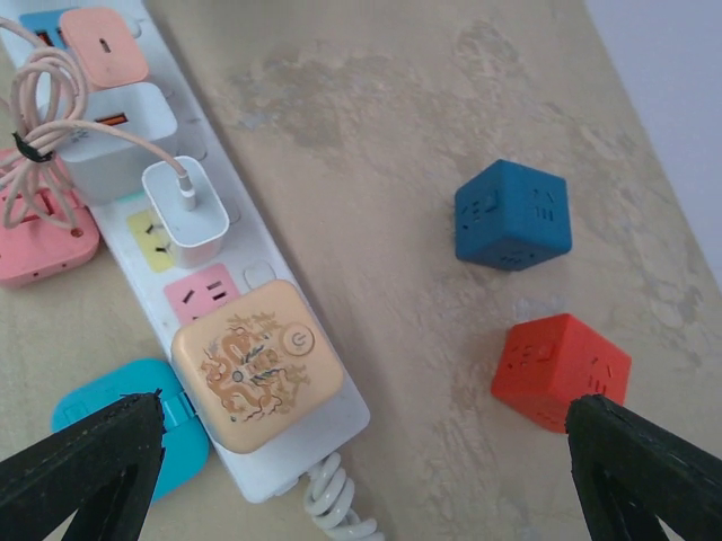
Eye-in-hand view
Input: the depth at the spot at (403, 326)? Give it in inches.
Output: Approximately 12.1 in
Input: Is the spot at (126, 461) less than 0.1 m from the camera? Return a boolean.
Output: True
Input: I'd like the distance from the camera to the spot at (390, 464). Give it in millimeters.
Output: Approximately 276 mm
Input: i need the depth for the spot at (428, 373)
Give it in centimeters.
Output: Approximately 30.3 cm
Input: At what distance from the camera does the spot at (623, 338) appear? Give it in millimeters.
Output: Approximately 383 mm
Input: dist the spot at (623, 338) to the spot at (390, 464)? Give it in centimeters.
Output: Approximately 24.5 cm
